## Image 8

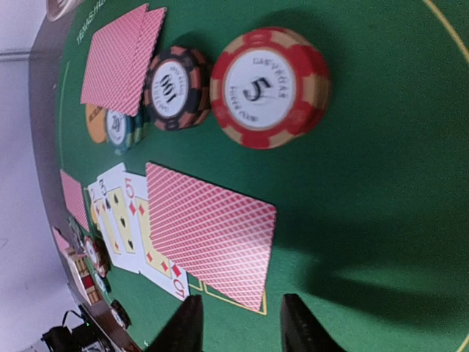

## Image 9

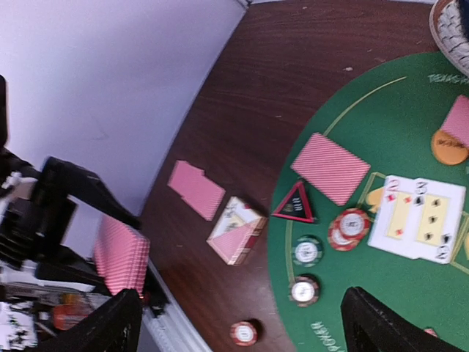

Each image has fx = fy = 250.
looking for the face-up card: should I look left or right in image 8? left
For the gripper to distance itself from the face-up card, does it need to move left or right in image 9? left
